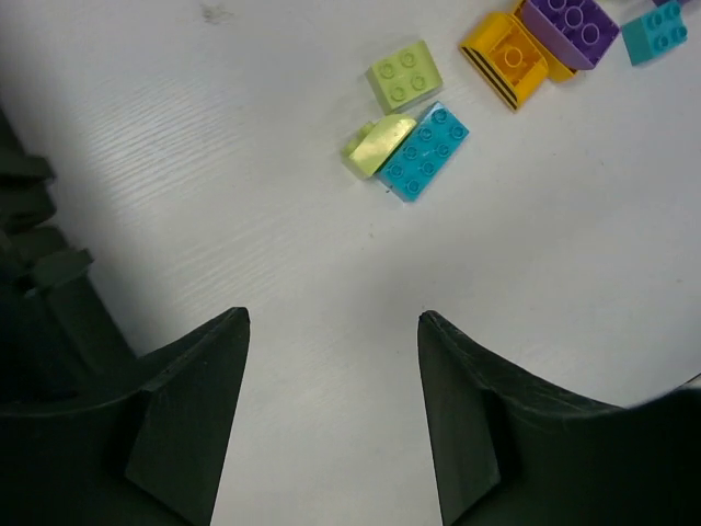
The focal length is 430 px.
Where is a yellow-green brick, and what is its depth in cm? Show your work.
Position in the image: (405, 77)
Endpoints: (376, 92), (434, 63)
Apparent size = sqrt((434 - 376)^2 + (92 - 63)^2) = 65 px
Real size: about 4.5 cm
Depth = focal length * real size / apparent size = 430 * 4.5 / 65 = 29.8 cm
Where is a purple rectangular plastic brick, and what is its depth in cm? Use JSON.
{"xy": [573, 27], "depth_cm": 27.5}
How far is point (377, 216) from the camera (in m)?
0.310
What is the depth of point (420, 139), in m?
0.287
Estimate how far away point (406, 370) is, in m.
0.333
